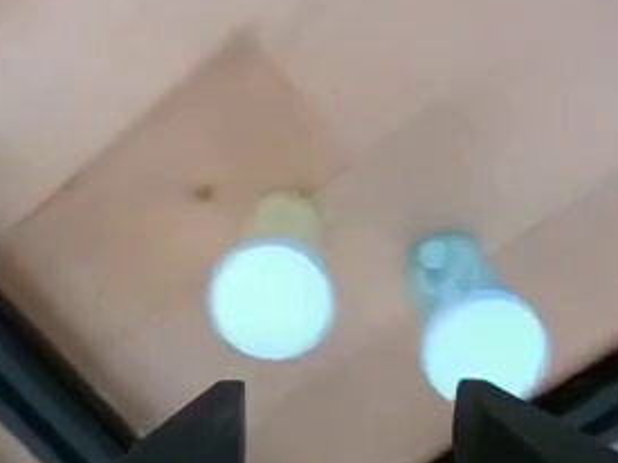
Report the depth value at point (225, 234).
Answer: 21.8 cm.
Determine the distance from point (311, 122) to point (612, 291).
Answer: 10.3 cm.
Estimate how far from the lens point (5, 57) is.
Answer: 20.5 cm.
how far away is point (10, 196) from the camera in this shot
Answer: 21.6 cm.
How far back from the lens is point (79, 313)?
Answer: 22.6 cm.
